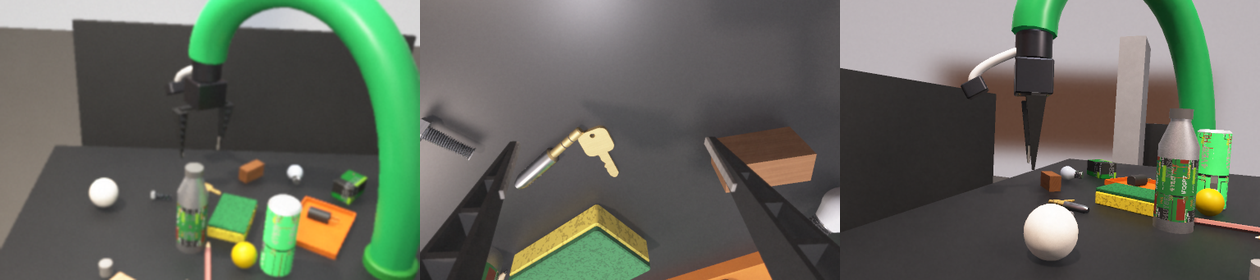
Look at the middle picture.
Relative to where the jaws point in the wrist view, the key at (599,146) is 0.047 meters down.
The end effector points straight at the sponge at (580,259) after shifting 0.022 meters to the left and 0.146 meters down.
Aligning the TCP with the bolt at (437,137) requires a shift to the left.
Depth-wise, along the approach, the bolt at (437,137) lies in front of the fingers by 0.053 meters.
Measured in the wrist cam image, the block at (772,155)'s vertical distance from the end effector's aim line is 0.039 meters down.
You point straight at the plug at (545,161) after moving 0.044 meters to the left and 0.054 meters down.
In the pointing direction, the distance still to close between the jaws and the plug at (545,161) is 0.051 meters.
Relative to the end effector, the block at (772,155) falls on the right.
